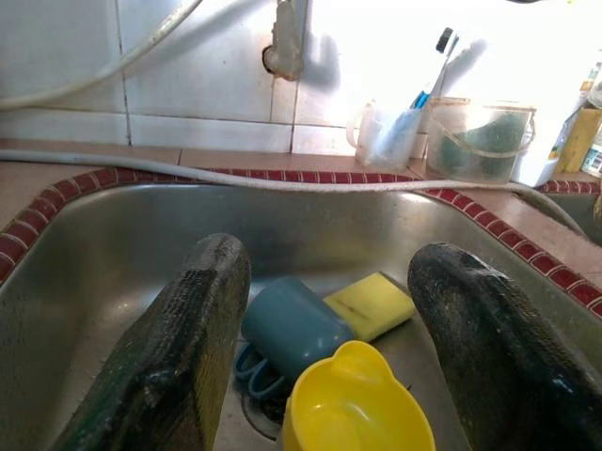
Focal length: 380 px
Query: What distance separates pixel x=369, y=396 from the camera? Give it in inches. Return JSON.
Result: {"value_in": 12.0}
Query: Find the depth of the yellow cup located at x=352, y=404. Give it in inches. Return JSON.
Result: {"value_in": 12.0}
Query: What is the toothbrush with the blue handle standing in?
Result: A clear plastic cup
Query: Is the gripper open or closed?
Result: The gripper is open.
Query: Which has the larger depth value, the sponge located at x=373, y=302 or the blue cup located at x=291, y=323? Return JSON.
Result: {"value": "sponge"}
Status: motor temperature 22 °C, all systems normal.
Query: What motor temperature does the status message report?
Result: The reported motor temperature is 22 °C.
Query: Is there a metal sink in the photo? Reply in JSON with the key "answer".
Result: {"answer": "yes"}
